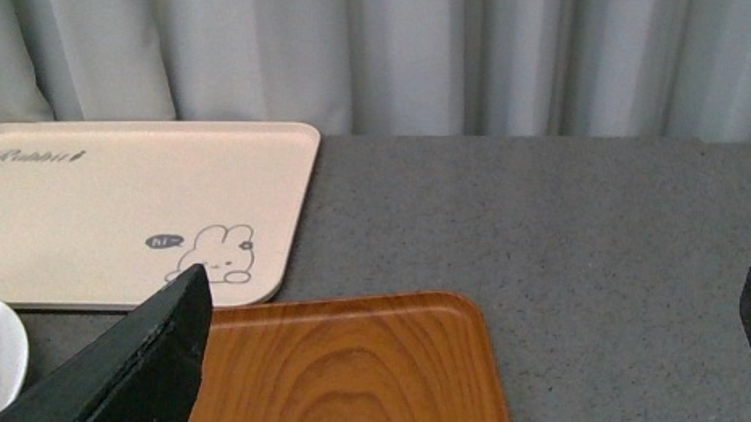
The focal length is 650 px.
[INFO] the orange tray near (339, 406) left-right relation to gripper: left
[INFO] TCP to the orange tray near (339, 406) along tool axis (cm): 18.9
